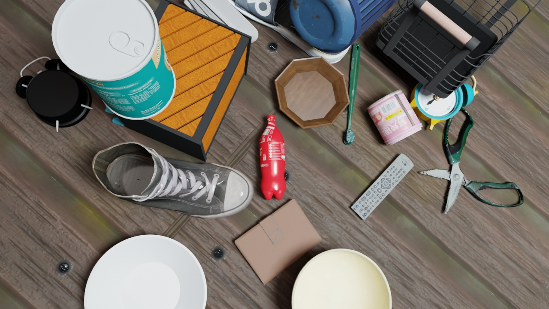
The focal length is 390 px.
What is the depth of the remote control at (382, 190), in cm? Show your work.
Edge pixels: (408, 158), (357, 214)
Physical span across the view ≈ 13.1 cm
Apparent span = √((408 - 357)² + (214 - 158)²) = 76 px
Distance = focal length × physical span / apparent span = 390 × 13.1 / 76 = 67.2 cm
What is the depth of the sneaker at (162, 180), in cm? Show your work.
Edge pixels: (92, 160), (250, 202)
Physical span across the view ≈ 24.5 cm
Apparent span = √((250 - 92)² + (202 - 160)²) = 163 px
Distance = focal length × physical span / apparent span = 390 × 24.5 / 163 = 58.6 cm
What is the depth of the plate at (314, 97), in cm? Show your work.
Edge pixels: (276, 92), (348, 92)
Physical span across the view ≈ 12.5 cm
Apparent span = 348 - 276 = 72 px
Distance = focal length × physical span / apparent span = 390 × 12.5 / 72 = 67.7 cm
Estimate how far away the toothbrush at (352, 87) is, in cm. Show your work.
Edge pixels: (357, 43), (348, 144)
Physical span across the view ≈ 18.2 cm
Apparent span = √((357 - 348)² + (144 - 43)²) = 101 px
Distance = focal length × physical span / apparent span = 390 × 18.2 / 101 = 70.3 cm
